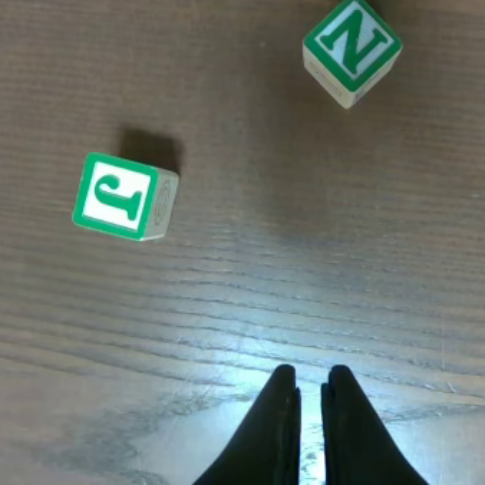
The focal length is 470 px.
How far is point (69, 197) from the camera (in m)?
0.216
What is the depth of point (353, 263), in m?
0.216
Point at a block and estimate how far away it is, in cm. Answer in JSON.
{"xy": [353, 46], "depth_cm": 18.2}
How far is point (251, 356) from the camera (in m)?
0.219
